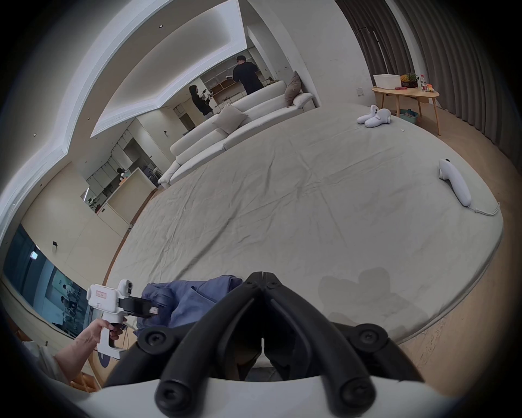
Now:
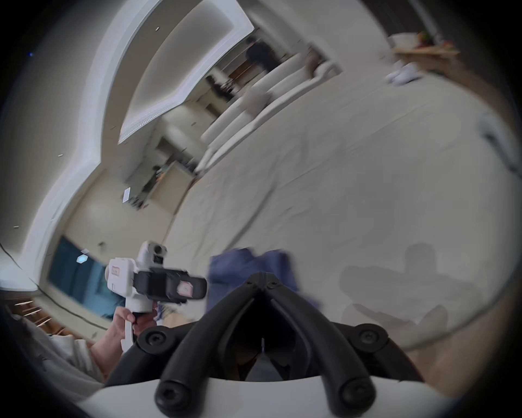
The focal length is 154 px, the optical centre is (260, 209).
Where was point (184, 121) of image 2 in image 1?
[156, 127]
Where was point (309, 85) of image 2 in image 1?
[285, 113]
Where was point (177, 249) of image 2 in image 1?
[133, 263]
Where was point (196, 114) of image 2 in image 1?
[170, 122]
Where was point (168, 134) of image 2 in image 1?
[139, 138]
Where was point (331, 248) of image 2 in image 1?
[285, 277]
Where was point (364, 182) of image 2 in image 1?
[320, 219]
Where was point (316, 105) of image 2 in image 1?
[286, 137]
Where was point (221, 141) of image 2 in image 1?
[189, 156]
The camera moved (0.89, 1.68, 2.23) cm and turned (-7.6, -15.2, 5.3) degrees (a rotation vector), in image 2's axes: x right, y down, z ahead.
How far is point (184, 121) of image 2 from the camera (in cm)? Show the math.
In image 1: (156, 127)
Lens distortion: too large to triangulate
Estimated depth ≈ 466.2 cm
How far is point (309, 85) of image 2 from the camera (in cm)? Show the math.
In image 1: (285, 113)
Lens distortion: too large to triangulate
Estimated depth ≈ 134.5 cm
